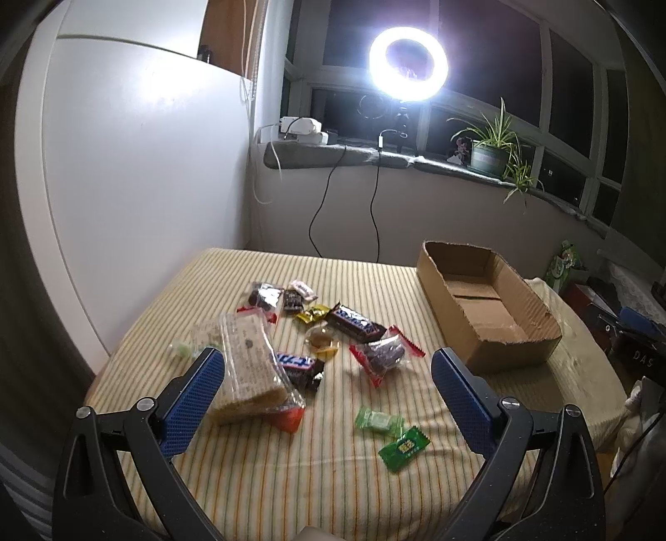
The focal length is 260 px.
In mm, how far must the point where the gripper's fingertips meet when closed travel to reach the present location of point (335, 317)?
196

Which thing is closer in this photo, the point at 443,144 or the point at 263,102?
the point at 263,102

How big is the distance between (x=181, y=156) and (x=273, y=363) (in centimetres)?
39.9

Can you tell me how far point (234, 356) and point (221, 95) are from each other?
553mm

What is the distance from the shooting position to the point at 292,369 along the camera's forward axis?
0.793 feet

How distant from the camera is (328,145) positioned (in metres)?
0.67

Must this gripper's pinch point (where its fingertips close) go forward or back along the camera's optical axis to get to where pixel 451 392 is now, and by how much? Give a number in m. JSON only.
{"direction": "back", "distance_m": 0.048}

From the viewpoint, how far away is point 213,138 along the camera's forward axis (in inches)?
18.34

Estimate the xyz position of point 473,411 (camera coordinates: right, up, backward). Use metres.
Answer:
(0.047, -0.044, -0.065)

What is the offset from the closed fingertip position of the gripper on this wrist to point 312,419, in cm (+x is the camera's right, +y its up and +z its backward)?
(-1.5, -10.0, -8.4)

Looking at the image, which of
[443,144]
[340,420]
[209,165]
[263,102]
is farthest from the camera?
[443,144]

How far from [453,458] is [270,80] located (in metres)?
1.03

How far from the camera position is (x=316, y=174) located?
69.8 cm

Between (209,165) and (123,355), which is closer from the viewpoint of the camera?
(123,355)

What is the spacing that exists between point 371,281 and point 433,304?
112mm

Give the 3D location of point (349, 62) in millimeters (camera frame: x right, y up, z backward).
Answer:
(121, 1191, -1048)

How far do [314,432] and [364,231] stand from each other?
650 millimetres

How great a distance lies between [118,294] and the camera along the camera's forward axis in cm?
26.8

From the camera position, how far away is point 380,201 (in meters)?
0.73

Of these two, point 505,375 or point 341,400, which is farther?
point 505,375

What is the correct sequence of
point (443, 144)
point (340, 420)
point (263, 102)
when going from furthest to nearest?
point (443, 144) → point (263, 102) → point (340, 420)

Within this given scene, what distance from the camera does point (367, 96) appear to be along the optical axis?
1200mm

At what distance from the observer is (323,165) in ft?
2.25

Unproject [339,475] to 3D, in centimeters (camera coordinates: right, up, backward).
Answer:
(1.0, -16.7, -16.6)

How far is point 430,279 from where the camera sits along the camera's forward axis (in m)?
0.39

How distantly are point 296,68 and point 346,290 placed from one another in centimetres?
119.8

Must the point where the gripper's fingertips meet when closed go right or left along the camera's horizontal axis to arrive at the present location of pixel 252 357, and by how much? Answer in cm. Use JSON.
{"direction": "left", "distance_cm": 6.8}
